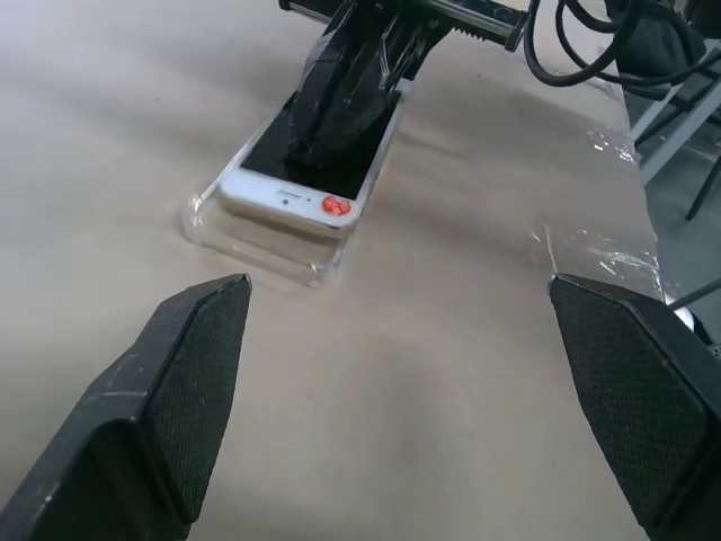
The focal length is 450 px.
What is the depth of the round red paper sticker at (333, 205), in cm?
17.1
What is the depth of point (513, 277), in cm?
18.3
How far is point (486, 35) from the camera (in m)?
0.18
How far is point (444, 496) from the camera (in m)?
0.12
